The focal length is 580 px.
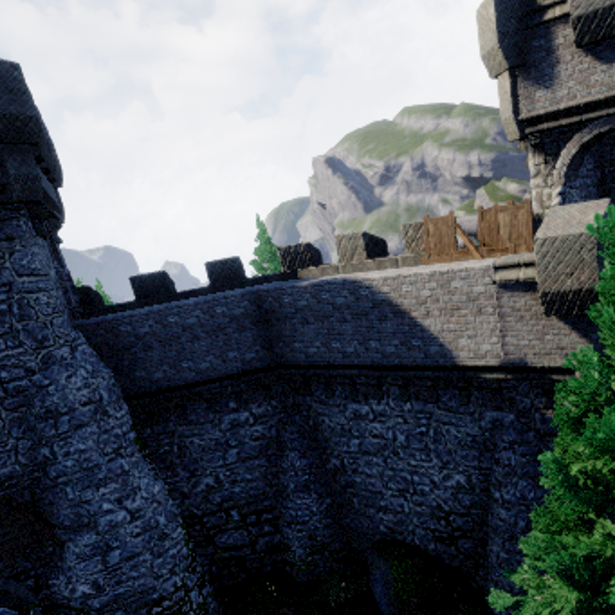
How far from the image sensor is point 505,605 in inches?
367

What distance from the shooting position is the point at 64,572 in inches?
672

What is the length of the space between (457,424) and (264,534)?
30.8 ft

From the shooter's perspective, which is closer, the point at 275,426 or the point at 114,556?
the point at 114,556

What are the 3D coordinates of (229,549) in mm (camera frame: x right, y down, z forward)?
(-2889, 9183, 21045)

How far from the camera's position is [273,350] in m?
19.7

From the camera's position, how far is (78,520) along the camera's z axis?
16923 mm

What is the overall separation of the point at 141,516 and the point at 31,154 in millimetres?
10268

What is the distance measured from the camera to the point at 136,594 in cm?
1717

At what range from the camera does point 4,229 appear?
1685cm

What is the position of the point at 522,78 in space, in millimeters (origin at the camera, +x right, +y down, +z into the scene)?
(6023, -6129, 16657)

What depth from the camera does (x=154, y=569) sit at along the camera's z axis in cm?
1733

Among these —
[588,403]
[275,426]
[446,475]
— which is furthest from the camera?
[275,426]

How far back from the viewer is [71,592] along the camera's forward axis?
17020 mm

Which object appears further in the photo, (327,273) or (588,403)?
(327,273)

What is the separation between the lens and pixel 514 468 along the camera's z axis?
1444 centimetres

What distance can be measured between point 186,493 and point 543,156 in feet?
53.0

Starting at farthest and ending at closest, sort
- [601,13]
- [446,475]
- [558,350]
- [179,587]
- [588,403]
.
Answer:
[179,587] → [446,475] → [601,13] → [558,350] → [588,403]

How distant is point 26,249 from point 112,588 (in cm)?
990

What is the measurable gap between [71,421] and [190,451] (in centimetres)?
462

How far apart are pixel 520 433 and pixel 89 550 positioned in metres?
12.8

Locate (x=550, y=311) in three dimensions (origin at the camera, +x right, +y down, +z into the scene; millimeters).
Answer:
(5539, 116, 12634)

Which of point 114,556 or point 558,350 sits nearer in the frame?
point 558,350
